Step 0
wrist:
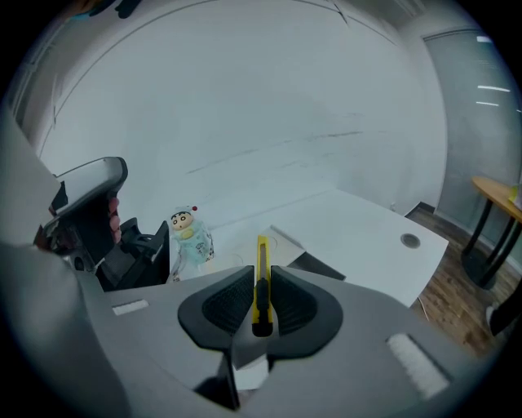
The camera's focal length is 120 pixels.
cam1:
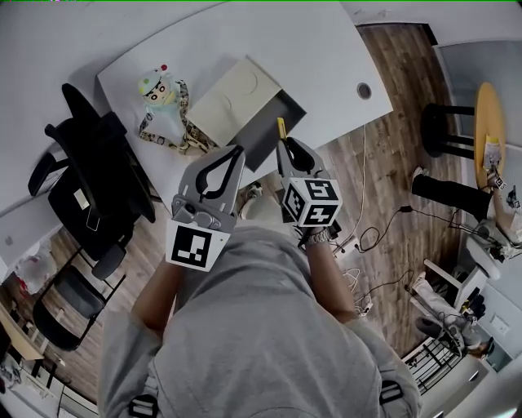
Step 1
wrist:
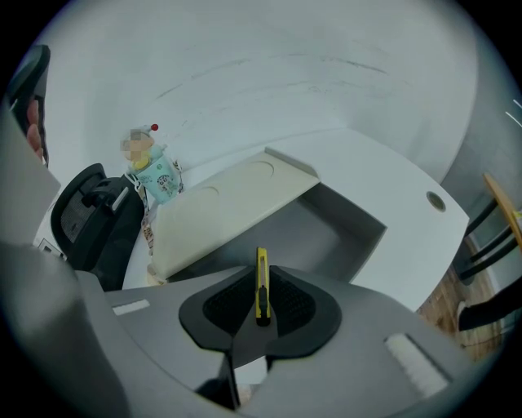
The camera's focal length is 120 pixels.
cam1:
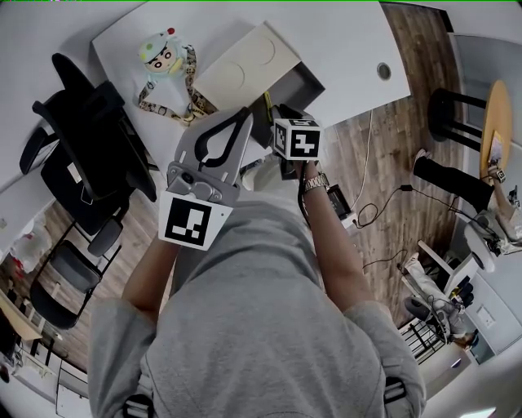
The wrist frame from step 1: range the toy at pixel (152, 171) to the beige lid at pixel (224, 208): 6.9 inches
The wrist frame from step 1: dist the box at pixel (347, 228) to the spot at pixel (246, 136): 18.0 inches
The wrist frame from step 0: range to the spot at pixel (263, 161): 21.4 inches
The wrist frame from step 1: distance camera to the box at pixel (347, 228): 6.3 inches
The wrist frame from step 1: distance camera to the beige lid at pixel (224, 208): 6.0 inches
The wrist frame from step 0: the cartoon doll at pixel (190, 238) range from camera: 11.9 inches
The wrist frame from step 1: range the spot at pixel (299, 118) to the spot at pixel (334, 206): 17.2 inches
